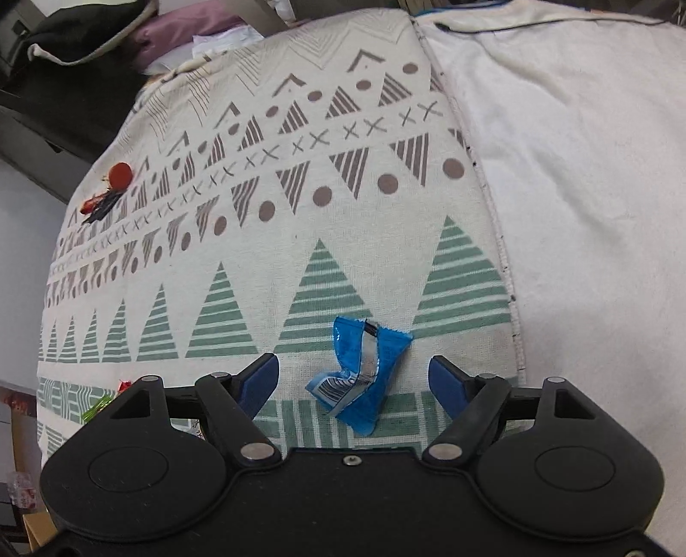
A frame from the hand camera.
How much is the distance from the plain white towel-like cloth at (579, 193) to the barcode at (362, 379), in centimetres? The Euclidean distance from the plain white towel-like cloth at (579, 193) to the barcode at (362, 379) measures 18.8 centimetres.
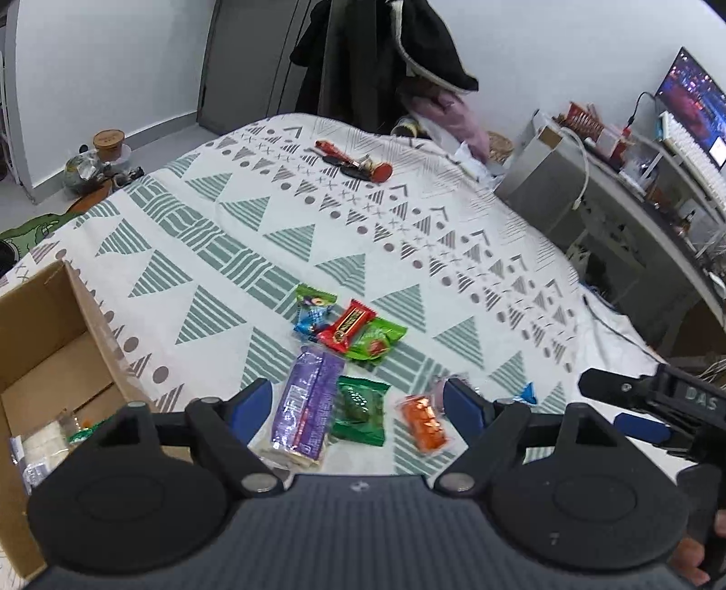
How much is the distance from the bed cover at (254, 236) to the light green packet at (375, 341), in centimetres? The Euclidean distance from the bed cover at (254, 236) to the light green packet at (375, 341) measures 20.9 centimetres.
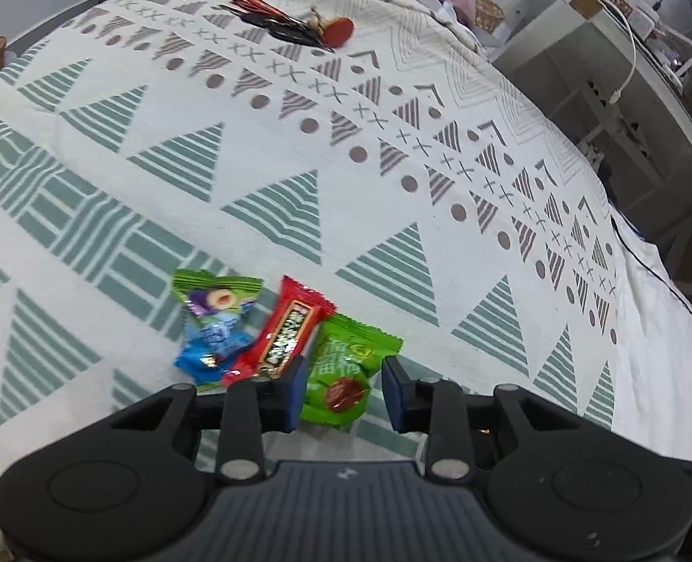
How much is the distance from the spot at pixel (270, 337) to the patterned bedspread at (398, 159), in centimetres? The Euclidean distance from the spot at pixel (270, 337) to the patterned bedspread at (398, 159) measures 19.0 centimetres.
